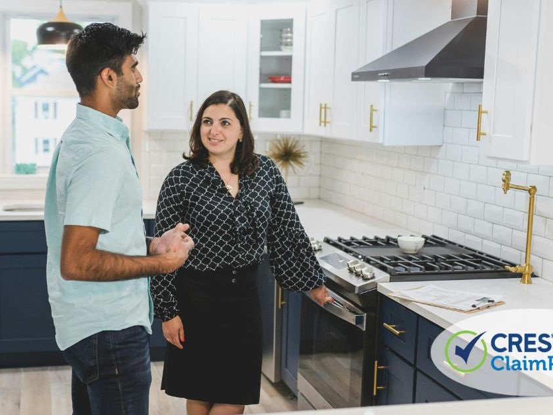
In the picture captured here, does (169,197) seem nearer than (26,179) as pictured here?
Yes

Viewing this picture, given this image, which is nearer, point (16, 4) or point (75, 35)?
point (75, 35)

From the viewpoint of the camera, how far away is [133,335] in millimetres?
2022

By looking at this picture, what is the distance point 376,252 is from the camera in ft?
11.3

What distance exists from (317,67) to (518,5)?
186 centimetres

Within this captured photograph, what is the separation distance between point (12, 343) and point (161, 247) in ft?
8.98

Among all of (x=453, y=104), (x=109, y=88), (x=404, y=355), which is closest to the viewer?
(x=109, y=88)

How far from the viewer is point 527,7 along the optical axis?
255 cm

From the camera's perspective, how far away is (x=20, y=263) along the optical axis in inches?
170

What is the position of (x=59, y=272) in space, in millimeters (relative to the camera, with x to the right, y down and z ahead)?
(-575, 171, 2014)

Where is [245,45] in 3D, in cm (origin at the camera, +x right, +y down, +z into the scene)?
(-19, -99, 467)

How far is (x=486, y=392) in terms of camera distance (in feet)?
7.40

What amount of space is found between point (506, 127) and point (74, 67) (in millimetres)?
1513

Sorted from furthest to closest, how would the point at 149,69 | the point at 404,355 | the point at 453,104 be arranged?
the point at 149,69, the point at 453,104, the point at 404,355

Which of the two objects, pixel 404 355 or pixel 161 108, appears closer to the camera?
pixel 404 355

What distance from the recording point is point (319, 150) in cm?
530

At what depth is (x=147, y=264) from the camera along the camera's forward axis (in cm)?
194

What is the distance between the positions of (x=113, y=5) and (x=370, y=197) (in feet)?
6.63

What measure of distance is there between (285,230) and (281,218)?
0.17 feet

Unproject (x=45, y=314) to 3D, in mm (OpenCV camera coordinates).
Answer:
(-1330, 617, 4378)

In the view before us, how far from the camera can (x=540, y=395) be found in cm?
209

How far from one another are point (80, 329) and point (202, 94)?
2.86 metres

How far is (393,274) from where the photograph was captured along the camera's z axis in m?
2.94
